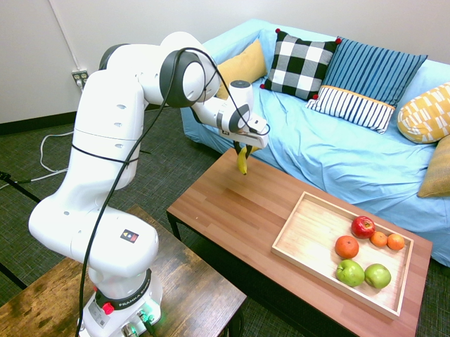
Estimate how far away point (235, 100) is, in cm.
90.0
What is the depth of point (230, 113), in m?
0.89
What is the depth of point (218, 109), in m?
0.90
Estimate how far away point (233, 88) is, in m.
0.91
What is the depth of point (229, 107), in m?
0.89
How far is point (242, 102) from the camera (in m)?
0.90
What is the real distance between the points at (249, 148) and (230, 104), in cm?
26.8
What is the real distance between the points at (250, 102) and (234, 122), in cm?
11.1
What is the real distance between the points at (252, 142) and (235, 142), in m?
0.09
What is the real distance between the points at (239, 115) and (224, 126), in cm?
6.1
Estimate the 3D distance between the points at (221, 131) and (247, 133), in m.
0.11
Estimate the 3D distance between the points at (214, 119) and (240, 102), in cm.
9.8
